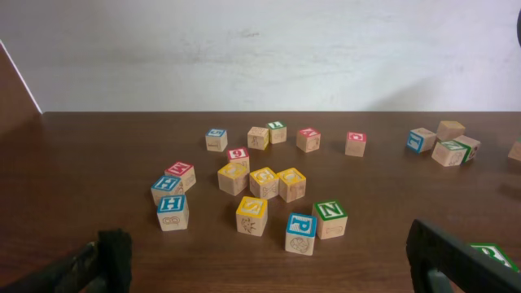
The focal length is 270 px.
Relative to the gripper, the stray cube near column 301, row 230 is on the right.
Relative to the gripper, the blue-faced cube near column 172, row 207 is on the left.
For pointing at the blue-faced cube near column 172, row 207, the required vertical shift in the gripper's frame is down.
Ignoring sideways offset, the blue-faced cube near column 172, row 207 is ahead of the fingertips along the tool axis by 17.4 cm.
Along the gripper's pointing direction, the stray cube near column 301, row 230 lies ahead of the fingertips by 14.0 cm.
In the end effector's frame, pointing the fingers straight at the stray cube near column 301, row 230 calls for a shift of 4.3 cm right and 12.9 cm down.
